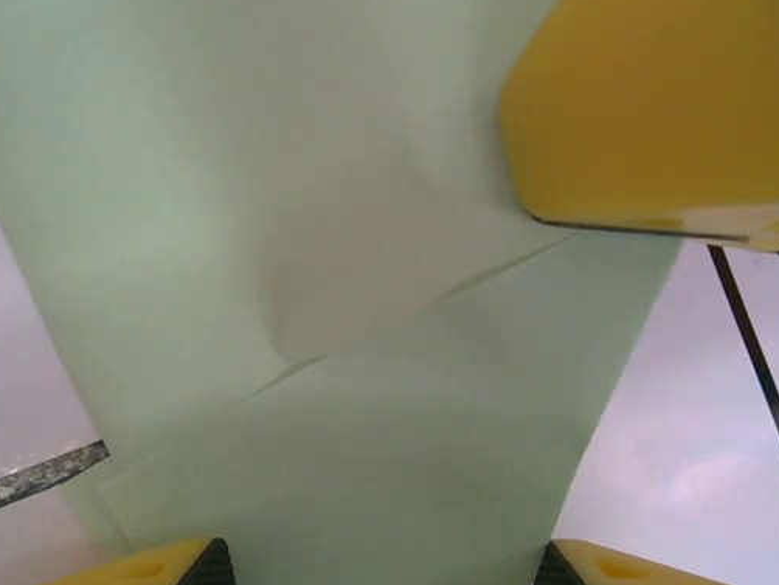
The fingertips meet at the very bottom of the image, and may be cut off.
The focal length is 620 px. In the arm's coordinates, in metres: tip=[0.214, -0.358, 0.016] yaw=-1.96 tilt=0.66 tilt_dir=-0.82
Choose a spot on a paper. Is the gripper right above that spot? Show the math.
Paper: at (382, 491)
Spot straight below the gripper: (365, 554)
Error right in the picture: about 0.002 m
Error up in the picture: about 0.011 m
Picture right, in the arm's axes = (cos(yaw), sin(yaw)) = (cos(-1.96), sin(-1.96)) = (-0.379, -0.925)
Picture up, in the arm's axes = (-sin(yaw), cos(yaw)) = (0.925, -0.379)
Move = error right * picture right + error up * picture up = 0.002 * (-0.379, -0.925) + 0.011 * (0.925, -0.379) = (0.009, -0.006) m
New position = tip + move = (0.214, -0.358) + (0.009, -0.006) = (0.223, -0.364) m
Distance to move = sqrt(0.009^2 + (-0.006)^2) = 0.011 m
Lined up (within 0.02 m)? 0.011 < 0.02, so yes
